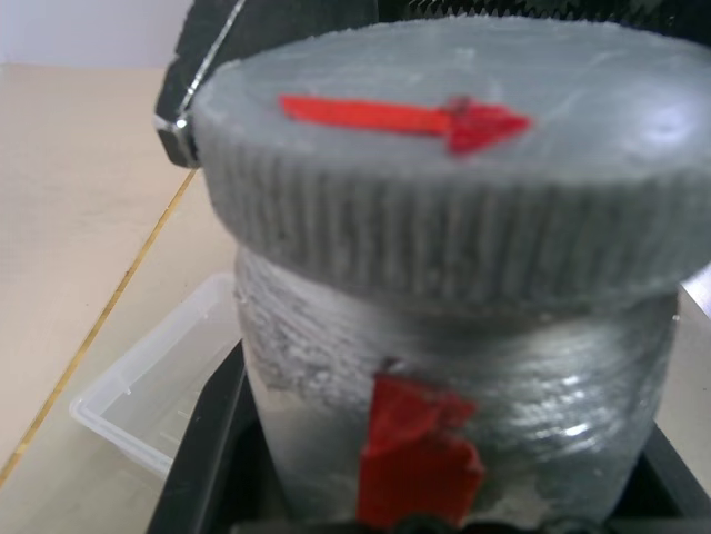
The spot at pixel (8,483) nearer to the lens than the jar at pixel (446,368)?
No
camera to the spot at pixel (633,243) distance pls
It's roughly 4.8 centimeters from the lens.
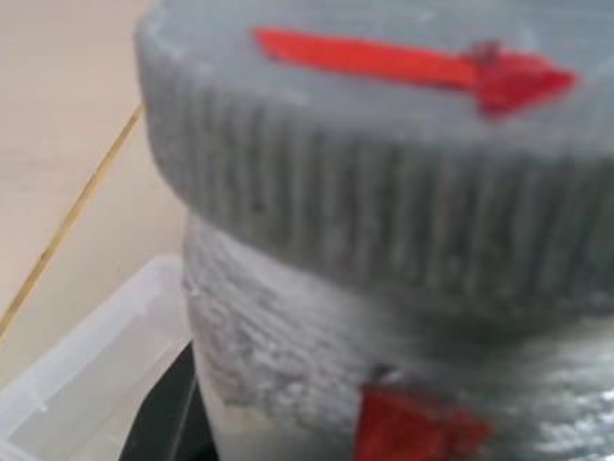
The spot at pixel (240,223) nearer to the lens than the spot at pixel (38,274)?
Yes
camera to the silvery jar at pixel (478,406) distance pls
It's roughly 5.5 centimeters from the lens.
